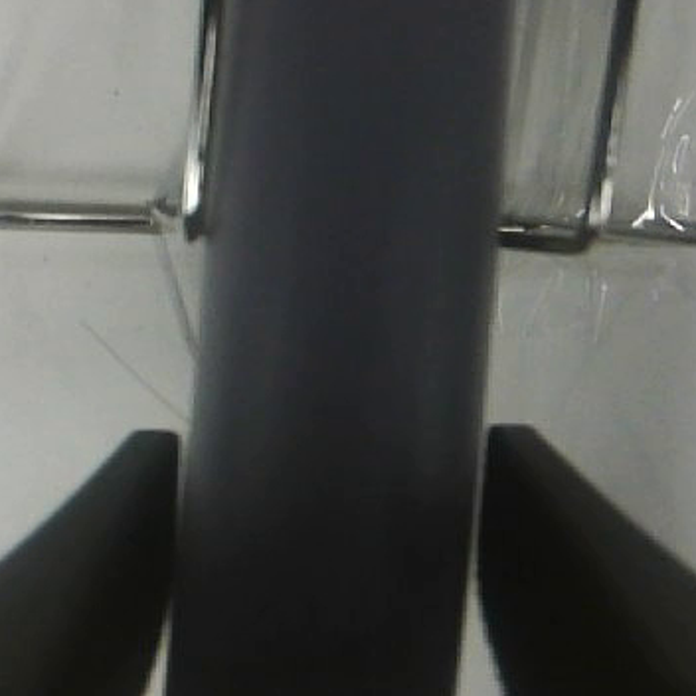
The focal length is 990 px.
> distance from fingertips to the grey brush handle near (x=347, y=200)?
4.7 centimeters.
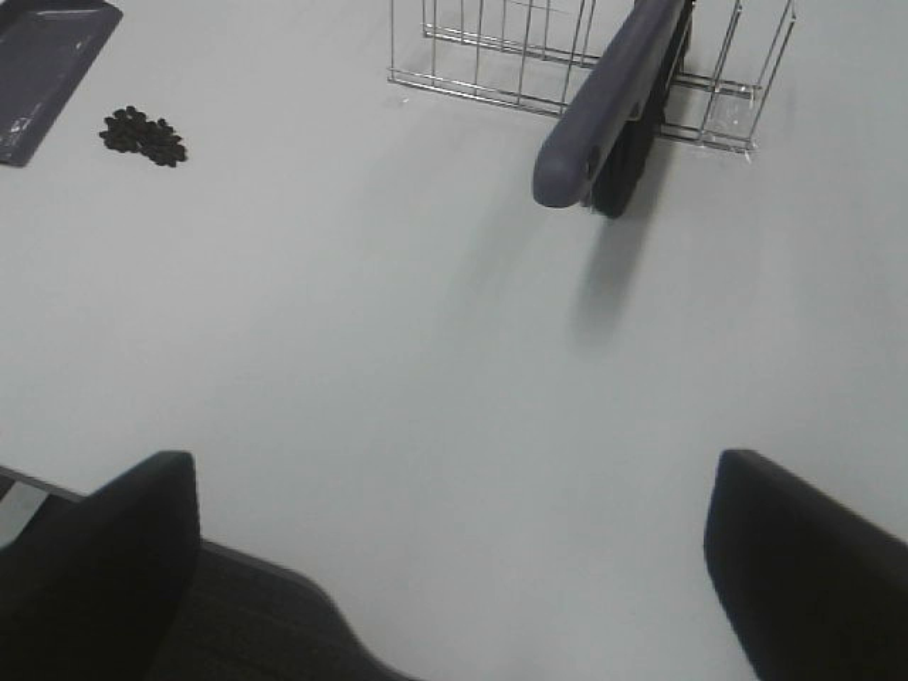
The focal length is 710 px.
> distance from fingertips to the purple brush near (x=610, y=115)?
28.3 centimeters.
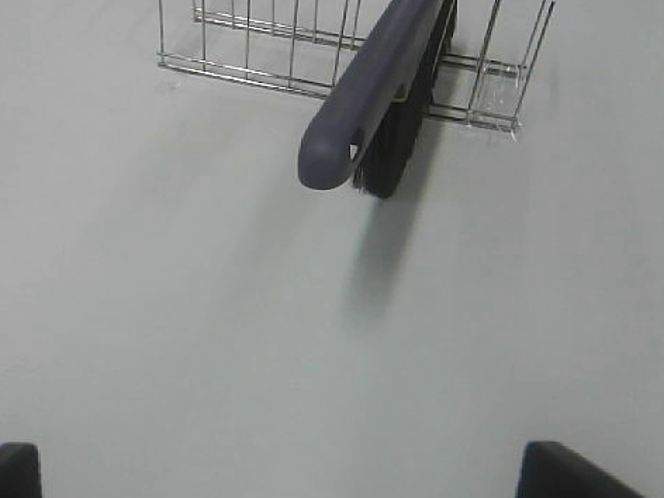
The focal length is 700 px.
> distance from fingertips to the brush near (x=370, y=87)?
28.1 centimeters.
